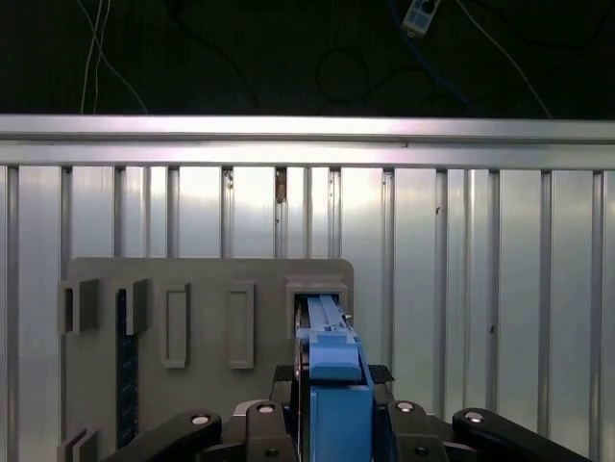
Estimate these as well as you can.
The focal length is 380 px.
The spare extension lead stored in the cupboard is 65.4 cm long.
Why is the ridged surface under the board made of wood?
It isn't wood; the ridged surface looks like metal.
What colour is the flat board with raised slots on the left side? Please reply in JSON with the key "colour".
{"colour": "grey"}
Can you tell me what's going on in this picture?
A gripper with black fingers and a blue part between them reaches toward a grey slotted board on a ridged metal surface, with cables lying in the dark area beyond.
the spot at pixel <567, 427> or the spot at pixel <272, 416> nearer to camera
the spot at pixel <272, 416>
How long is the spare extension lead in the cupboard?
The spare extension lead is 65.4 cm long.
